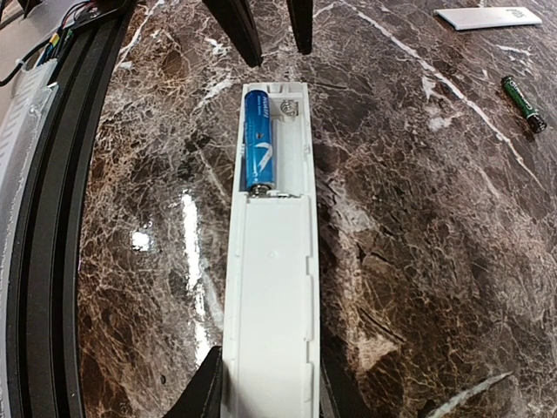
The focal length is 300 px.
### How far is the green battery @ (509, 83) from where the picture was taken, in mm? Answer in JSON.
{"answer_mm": 135}

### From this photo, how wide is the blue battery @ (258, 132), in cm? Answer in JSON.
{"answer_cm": 1.0}

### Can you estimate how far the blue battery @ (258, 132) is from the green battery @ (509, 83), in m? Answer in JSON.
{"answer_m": 0.167}

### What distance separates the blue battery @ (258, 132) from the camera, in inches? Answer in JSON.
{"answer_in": 4.3}

